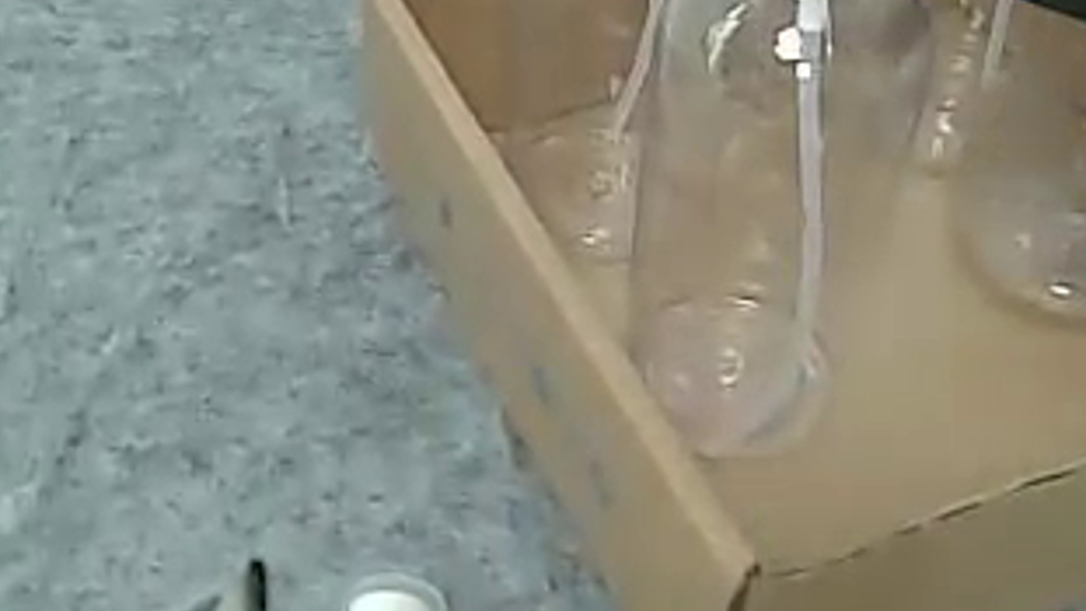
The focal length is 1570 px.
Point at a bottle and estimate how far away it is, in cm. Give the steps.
Position in the image: (790, 22)
Edges: (670, 4), (926, 44)
Size in pixels = √((926 - 670)² + (44 - 4)²) = 259 px
True size ≈ 3.5 cm
Depth = focal length × true size / size in pixels = 1570 × 3.5 / 259 = 21.2 cm
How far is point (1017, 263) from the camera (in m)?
0.28
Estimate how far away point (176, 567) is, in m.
0.25
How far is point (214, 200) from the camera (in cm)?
30.0
